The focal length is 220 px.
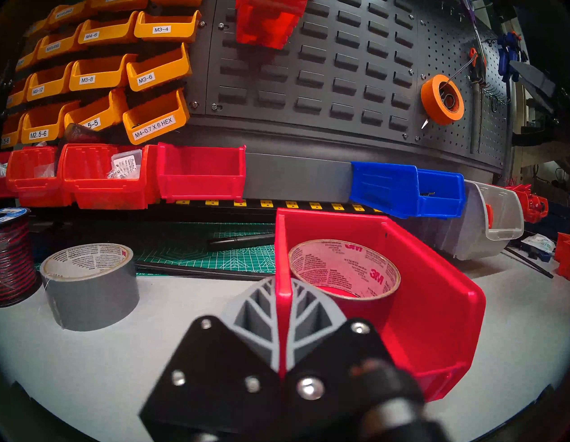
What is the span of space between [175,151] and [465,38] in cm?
81.8

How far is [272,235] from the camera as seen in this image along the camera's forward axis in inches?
15.39

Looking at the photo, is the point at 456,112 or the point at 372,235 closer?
the point at 372,235

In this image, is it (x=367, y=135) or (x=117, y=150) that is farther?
(x=367, y=135)

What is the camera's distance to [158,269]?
25.4 cm

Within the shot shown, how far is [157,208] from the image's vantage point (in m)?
0.459

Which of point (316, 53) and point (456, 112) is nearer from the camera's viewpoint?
point (316, 53)

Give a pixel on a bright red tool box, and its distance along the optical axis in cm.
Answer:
[438,309], 11.1 cm

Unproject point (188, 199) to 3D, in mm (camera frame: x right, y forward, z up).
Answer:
(-114, 252, 26)

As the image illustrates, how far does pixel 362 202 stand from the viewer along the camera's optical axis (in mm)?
402

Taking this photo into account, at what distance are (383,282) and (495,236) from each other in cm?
26.9

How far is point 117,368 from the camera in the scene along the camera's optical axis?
0.125 m

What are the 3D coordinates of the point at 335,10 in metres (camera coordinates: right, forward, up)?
(0.104, 0.373, 0.432)

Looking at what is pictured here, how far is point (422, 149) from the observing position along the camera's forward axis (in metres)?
0.506

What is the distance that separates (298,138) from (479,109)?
53.4 centimetres

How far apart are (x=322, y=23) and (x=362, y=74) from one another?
0.132m

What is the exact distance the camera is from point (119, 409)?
96 mm

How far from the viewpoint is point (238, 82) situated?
374 millimetres
